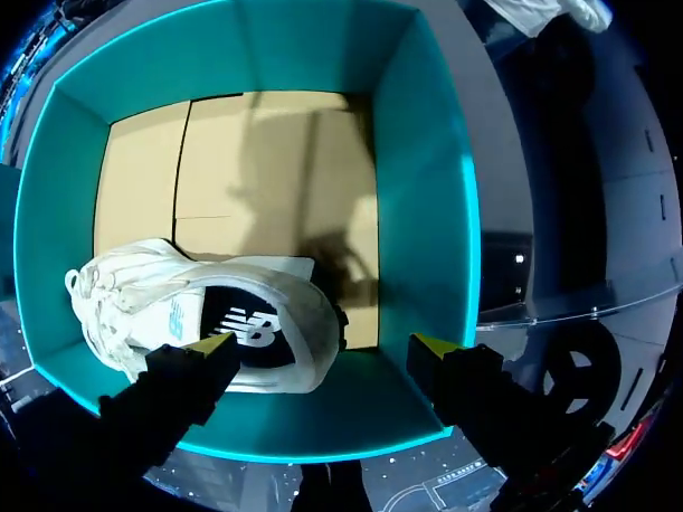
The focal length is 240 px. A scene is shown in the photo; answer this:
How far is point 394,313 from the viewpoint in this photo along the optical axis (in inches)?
7.74

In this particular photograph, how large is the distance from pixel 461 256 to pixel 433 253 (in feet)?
0.093

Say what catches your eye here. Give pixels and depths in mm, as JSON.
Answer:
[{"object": "shoe", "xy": [198, 309], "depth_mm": 124}]

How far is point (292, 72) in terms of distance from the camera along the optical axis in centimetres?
17.9

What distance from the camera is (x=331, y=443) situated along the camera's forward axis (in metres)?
0.104

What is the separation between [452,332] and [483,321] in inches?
8.01

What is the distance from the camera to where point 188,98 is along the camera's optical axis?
184mm

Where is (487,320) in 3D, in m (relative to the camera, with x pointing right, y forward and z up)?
(0.197, 0.266, -0.087)

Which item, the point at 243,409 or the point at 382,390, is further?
the point at 382,390

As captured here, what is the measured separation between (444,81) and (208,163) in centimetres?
22.2

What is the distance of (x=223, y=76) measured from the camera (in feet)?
0.540

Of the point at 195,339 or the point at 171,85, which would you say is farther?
the point at 171,85

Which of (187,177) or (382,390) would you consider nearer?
(382,390)

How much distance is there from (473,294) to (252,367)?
146 millimetres

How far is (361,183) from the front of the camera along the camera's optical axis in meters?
0.231

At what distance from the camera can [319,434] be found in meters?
0.112

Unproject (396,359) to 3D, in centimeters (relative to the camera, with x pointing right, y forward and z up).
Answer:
(4.7, 18.7, -8.9)

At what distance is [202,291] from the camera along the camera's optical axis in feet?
0.421
